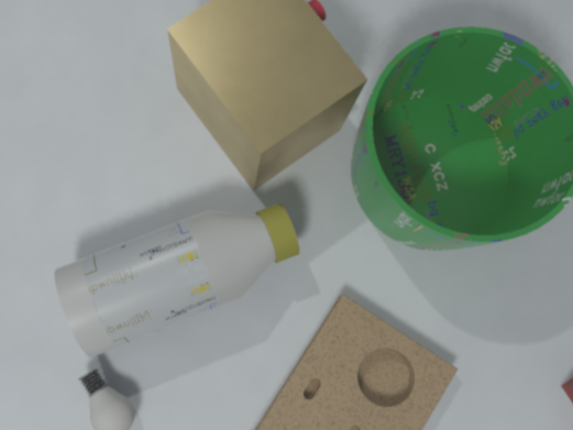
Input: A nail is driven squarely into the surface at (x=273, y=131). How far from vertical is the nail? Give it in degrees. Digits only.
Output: 0
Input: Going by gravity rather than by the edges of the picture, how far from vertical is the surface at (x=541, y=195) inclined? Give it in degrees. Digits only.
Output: 5
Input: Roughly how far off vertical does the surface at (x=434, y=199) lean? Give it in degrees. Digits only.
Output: 90
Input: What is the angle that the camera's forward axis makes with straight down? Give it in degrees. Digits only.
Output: 14
